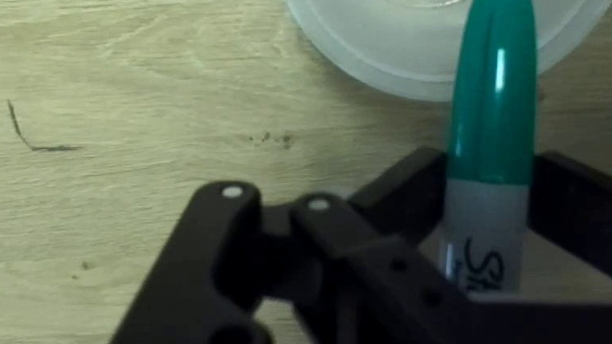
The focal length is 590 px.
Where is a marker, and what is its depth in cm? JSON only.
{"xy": [490, 135], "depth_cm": 14.3}
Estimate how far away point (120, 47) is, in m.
0.271
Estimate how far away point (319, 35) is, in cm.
19.9
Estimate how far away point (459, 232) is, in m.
0.144
